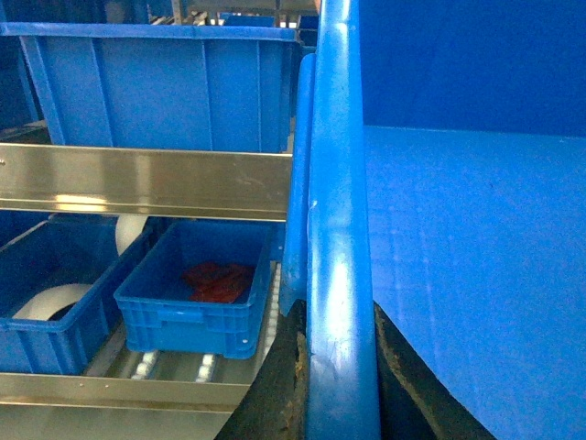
pixel 189,295-pixel 179,36 closer to camera:
pixel 179,36
Euclidean distance pixel 189,295 to pixel 505,233 (inches):
34.2
camera range to pixel 452,211 (inches):
11.0
depth to pixel 236,48 (inches):
17.1
line length pixel 572,88 to pixel 312,153 (inches):
11.2
pixel 179,36 to pixel 236,48 straight line (inches):
2.9
greater camera distance (pixel 572,88, pixel 312,153):
pixel 572,88
